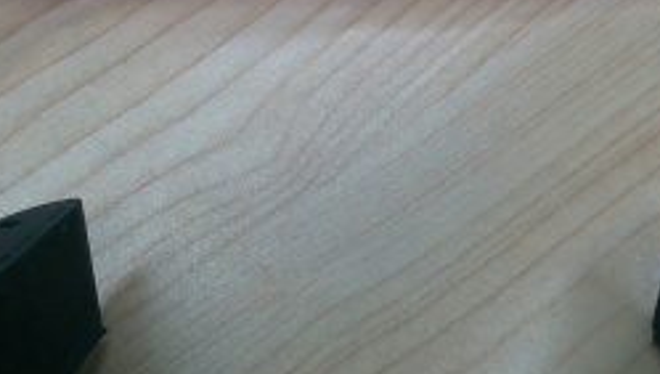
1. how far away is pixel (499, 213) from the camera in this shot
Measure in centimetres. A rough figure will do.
~11 cm
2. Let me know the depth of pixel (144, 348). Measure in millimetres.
~94 mm
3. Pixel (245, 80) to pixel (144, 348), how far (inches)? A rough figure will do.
~2 in
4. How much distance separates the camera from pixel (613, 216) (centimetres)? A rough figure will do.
~11 cm
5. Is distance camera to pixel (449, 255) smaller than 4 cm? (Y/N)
N
